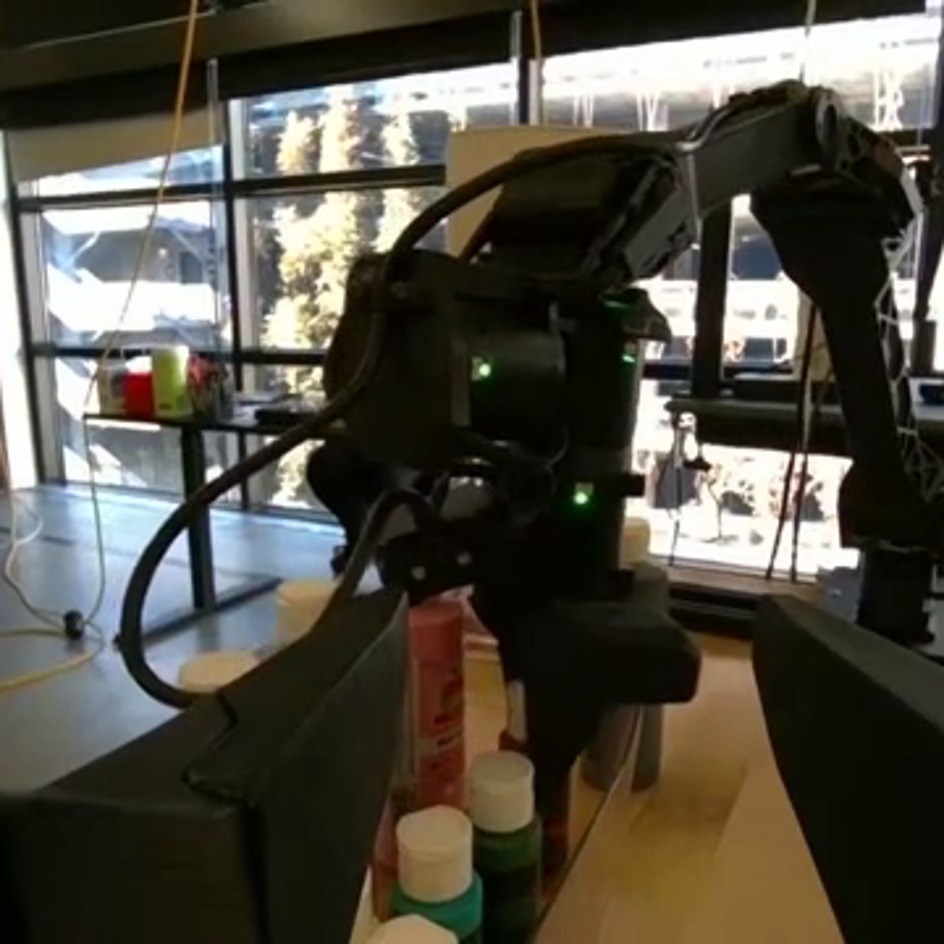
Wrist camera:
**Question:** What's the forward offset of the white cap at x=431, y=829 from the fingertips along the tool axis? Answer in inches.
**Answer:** ~5.8in

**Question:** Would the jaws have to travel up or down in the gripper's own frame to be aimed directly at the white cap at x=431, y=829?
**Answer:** down

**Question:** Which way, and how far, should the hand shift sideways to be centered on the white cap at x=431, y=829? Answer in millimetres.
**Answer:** 36mm left

